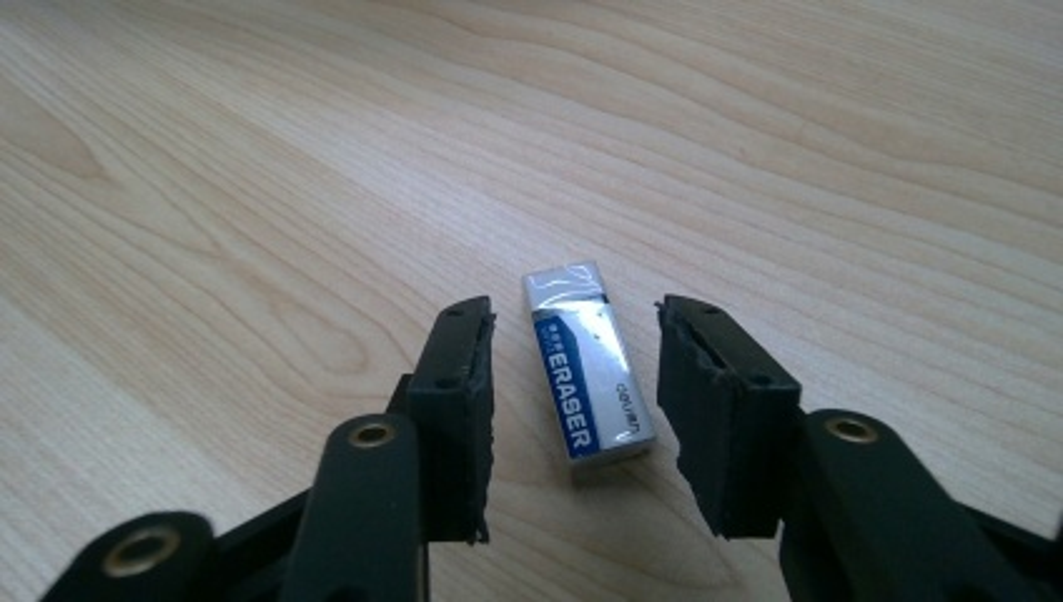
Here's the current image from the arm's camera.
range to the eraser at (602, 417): 11 cm
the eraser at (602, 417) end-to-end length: 4 cm
